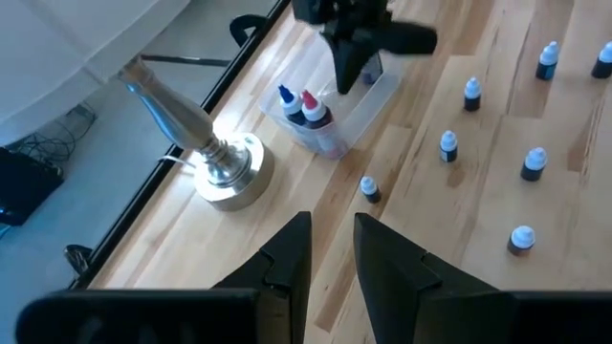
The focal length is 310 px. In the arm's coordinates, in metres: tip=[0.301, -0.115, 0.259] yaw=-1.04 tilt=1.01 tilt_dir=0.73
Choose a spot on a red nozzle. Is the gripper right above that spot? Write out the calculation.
Red nozzle: pixel (311, 101)
Spot straight below the gripper: (398, 340)
Gap right in the image ≈ -0.054 m
Gap up in the image ≈ 0.250 m
Image right, in the arm's axes = (cos(yaw), sin(yaw)) = (cos(-1.04), sin(-1.04)) = (0.506, -0.862)
Image up, in the arm's axes = (-sin(yaw), cos(yaw)) = (0.862, 0.506)
Move = gap right × image right + gap up × image up = -0.054 × (0.506, -0.862) + 0.250 × (0.862, 0.506) = (0.188, 0.173) m
Target = tip + move = (0.301, -0.115) + (0.188, 0.173) = (0.489, 0.058) m
Distance to move = √(0.188² + 0.173²) = 0.255 m
Lined up (within 0.02 m)? 0.255 ≥ 0.02, so no
